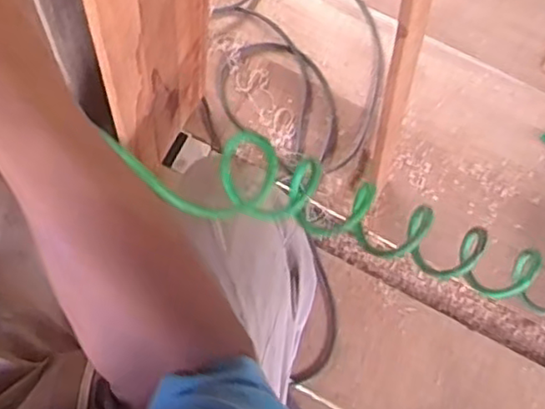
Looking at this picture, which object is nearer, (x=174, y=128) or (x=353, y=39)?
(x=174, y=128)

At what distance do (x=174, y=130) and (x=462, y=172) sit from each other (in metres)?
0.437

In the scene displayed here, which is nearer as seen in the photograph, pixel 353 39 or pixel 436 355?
pixel 436 355

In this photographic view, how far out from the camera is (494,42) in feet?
3.709

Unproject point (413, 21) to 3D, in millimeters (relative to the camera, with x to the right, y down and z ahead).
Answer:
(122, -161, 606)

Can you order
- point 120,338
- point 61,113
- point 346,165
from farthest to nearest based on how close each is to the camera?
1. point 346,165
2. point 120,338
3. point 61,113

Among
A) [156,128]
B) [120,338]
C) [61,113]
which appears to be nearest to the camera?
[61,113]

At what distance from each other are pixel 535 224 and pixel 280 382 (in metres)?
0.517

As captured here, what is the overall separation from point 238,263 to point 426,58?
590 millimetres

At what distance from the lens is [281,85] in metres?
1.052

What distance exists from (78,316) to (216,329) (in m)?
0.078

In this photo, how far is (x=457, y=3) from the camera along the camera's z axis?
1.166 metres

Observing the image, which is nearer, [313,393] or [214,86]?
[313,393]

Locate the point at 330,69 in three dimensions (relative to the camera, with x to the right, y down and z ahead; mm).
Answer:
(88, -213, 1067)

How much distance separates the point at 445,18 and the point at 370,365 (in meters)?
0.611

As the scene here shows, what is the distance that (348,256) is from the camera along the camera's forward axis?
986mm

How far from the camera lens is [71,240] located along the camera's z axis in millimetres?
321

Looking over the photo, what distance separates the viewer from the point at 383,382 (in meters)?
0.911

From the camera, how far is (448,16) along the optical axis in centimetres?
116.7

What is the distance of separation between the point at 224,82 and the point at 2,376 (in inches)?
24.64

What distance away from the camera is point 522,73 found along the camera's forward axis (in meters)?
1.100

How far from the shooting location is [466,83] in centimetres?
108.6

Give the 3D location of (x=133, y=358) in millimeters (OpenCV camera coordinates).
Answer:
(-79, 88, 363)
